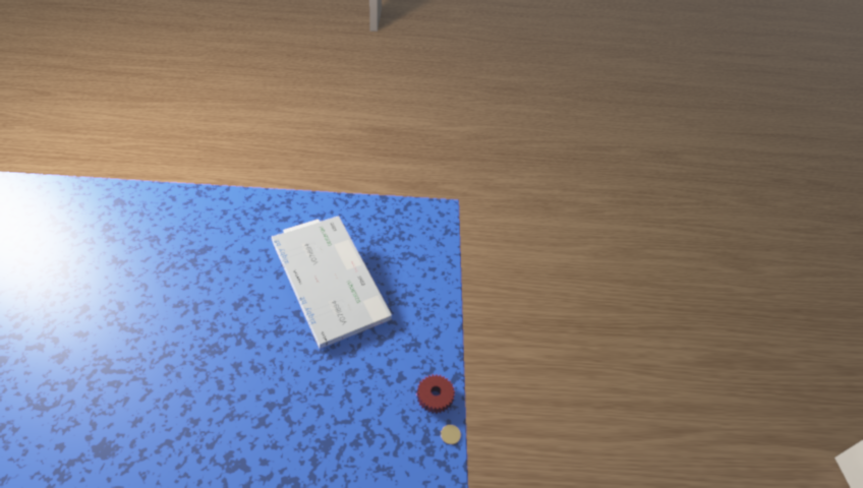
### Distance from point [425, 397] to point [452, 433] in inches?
2.2

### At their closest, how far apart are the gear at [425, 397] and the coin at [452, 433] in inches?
0.7

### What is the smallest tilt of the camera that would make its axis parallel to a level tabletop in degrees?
46

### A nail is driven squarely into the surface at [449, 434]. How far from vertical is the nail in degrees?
0

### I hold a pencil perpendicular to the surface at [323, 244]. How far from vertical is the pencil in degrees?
9

